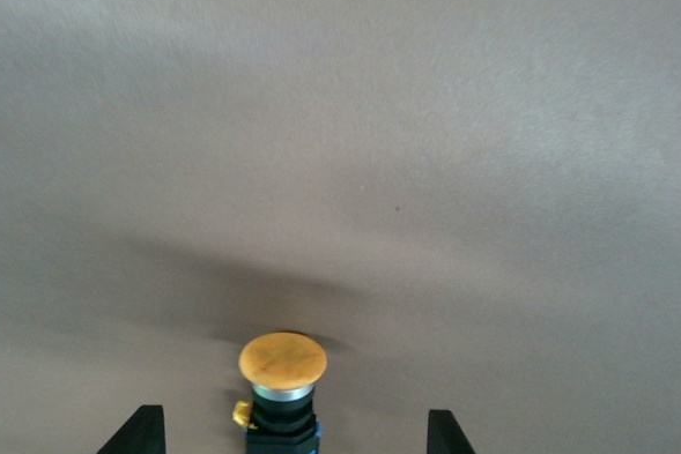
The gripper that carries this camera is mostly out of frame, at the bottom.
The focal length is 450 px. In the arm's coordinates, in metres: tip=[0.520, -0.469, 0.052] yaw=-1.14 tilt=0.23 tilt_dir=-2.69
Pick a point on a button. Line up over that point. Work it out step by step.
Button: pixel (282, 415)
Where the gripper would land: (300, 385)
Gap right in the picture ≈ -0.008 m
Gap up in the picture ≈ -0.018 m
Picture right, in the arm's axes = (cos(yaw), sin(yaw)) = (cos(-1.14), sin(-1.14)) = (0.418, -0.909)
Picture up, in the arm's axes = (-sin(yaw), cos(yaw)) = (0.909, 0.418)
Move = gap right × picture right + gap up × picture up = -0.008 × (0.418, -0.909) + (-0.018) × (0.909, 0.418) = (-0.020, 0.000) m
Target = tip + move = (0.520, -0.469) + (-0.020, 0.000) = (0.500, -0.469) m
Length of the move = √((-0.020)² + 0.000²) = 0.02000 m
Already lined up (within 0.02 m)? 0.02000 ≥ 0.02, so no
